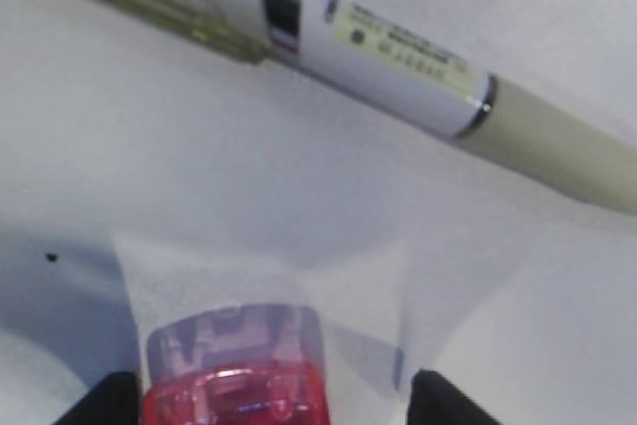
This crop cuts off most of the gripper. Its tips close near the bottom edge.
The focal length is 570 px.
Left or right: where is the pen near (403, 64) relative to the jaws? right
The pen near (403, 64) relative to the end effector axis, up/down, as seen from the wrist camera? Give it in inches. 2.7 inches up
